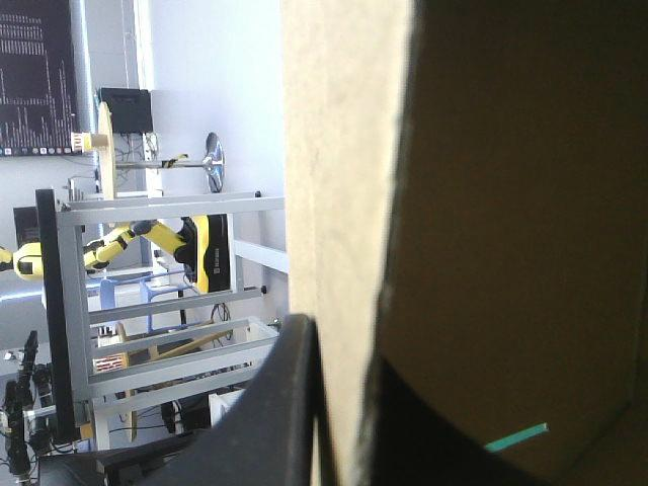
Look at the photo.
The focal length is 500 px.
What is the direct line distance between the spot at (231, 423) and the spot at (285, 357), in centimetres?
2.1 centimetres
What is the direct line distance between the spot at (188, 463) and the spot at (419, 444), in centimetres?
3.0 centimetres
What is the direct line distance between the spot at (450, 452) and the spot at (270, 466), in centimetres?
2.3 centimetres
